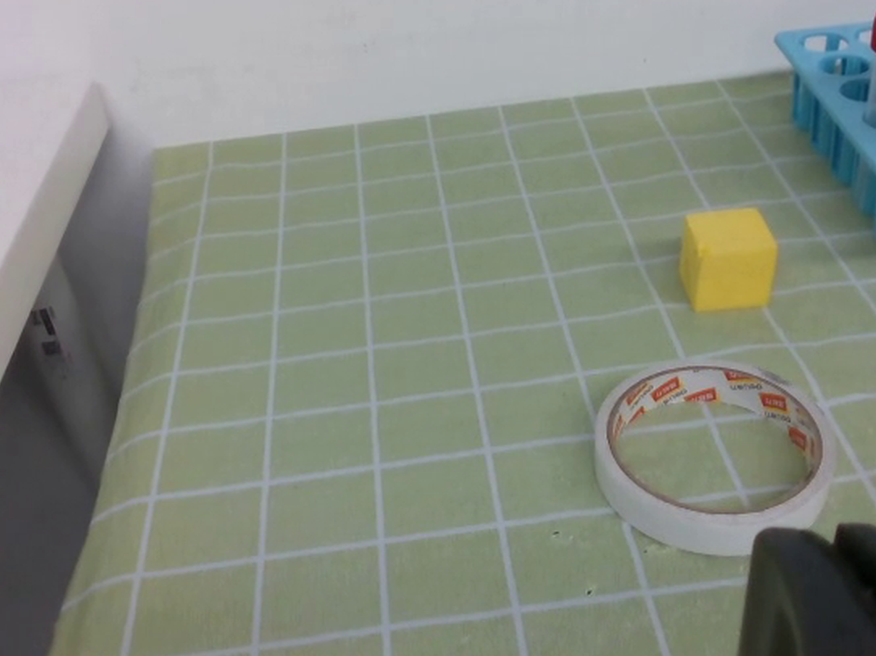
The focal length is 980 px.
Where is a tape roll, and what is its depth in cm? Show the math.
Pixel: (694, 529)
Edges: (596, 458), (834, 458)
Apparent size = 834 - 596 = 238 px
Actual size ~ 9.6 cm
Depth = focal length * actual size / apparent size = 980 * 9.6 / 238 = 39.5 cm
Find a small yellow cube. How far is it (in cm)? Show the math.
Pixel: (730, 250)
Edges: (679, 263), (777, 255)
Apparent size = sqrt((777 - 679)**2 + (263 - 255)**2) = 98 px
Actual size ~ 5.0 cm
Depth = focal length * actual size / apparent size = 980 * 5.0 / 98 = 50.0 cm
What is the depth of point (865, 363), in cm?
47.1
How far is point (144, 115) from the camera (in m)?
0.702
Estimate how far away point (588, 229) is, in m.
0.583
